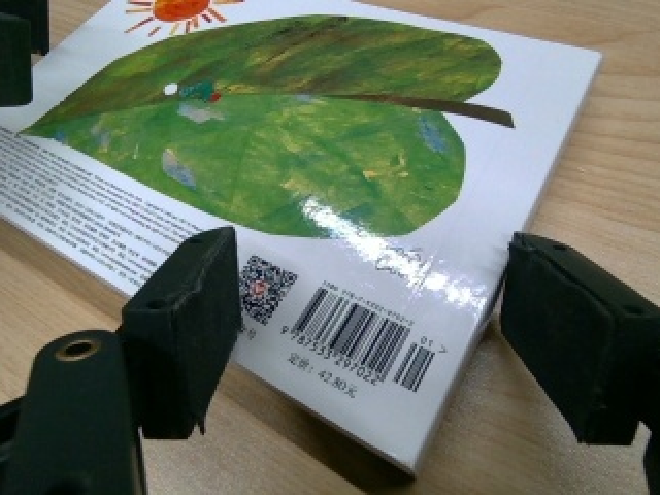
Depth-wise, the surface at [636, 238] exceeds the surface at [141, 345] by 1.9 inches.
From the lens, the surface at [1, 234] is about 6.0 inches away.
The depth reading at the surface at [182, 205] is 4.6 inches.
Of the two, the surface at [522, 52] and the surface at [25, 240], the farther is the surface at [25, 240].
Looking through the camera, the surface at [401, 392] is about 3.2 inches away.
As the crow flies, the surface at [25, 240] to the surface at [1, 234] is 0.5 inches.
